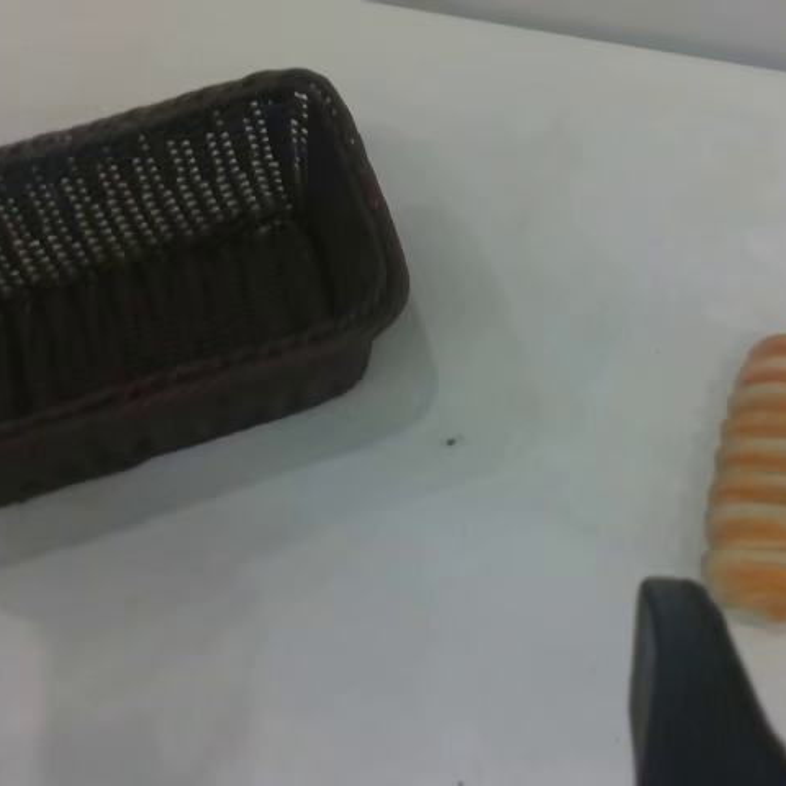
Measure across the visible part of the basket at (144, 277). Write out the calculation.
Physical size ≈ 17.5 cm
Edges: (87, 124), (181, 449)
Apparent size = √((181 − 87)² + (449 − 124)²) = 338 px
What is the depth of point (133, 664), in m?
0.487
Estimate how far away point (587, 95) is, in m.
0.655
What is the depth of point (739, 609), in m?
0.461
